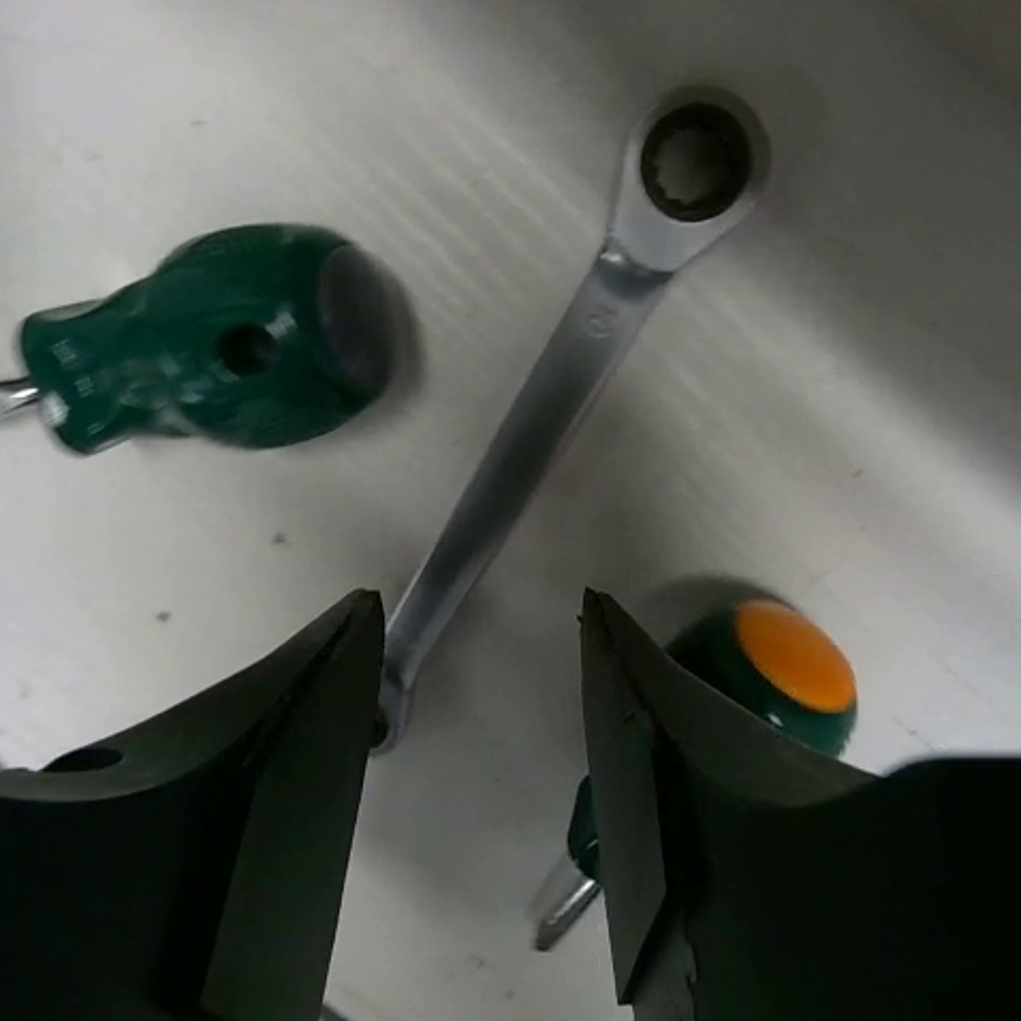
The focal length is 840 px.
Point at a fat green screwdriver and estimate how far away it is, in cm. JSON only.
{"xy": [261, 336], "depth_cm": 11.8}
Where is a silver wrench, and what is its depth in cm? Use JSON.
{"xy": [697, 156], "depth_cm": 12.6}
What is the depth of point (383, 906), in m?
0.20
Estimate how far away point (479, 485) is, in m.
0.15
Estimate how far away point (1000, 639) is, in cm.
14.8
